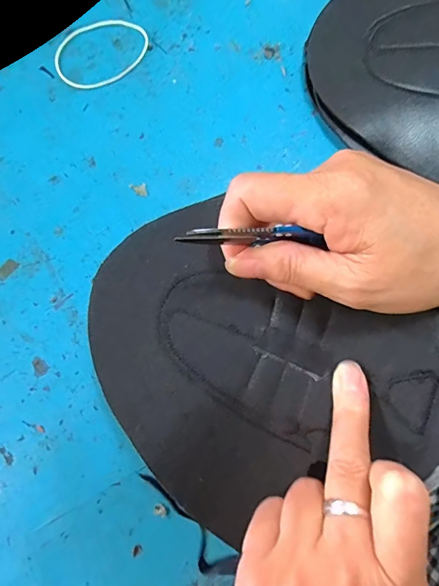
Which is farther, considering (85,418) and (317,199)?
(85,418)

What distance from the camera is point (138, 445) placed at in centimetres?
19.6

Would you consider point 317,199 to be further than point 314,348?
No

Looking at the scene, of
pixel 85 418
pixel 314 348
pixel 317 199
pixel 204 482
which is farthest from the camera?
pixel 85 418

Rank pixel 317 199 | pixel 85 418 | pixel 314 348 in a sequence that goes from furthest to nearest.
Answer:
pixel 85 418 → pixel 314 348 → pixel 317 199

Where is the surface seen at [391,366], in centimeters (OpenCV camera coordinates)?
(8.5, 3.6, 20.3)

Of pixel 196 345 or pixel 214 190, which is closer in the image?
pixel 196 345

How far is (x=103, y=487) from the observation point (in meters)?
0.234

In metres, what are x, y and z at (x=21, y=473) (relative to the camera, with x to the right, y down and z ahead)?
(-0.113, 0.104, 0.238)

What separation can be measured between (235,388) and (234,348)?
0.020 meters

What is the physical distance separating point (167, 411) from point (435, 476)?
22.9 cm

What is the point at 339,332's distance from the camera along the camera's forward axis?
213 millimetres

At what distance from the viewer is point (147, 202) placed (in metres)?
0.268

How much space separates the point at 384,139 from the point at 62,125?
0.211 meters

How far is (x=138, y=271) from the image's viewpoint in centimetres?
21.1

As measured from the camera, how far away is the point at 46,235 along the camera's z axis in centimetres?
26.5

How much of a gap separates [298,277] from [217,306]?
0.049m

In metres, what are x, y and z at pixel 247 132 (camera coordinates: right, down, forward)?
(0.019, -0.107, 0.276)

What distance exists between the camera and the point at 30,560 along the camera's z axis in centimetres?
22.9

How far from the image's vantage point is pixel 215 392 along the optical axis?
0.669 feet

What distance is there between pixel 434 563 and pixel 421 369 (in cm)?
14.8

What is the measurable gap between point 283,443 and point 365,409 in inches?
1.68

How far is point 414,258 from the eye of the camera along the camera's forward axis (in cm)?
16.8
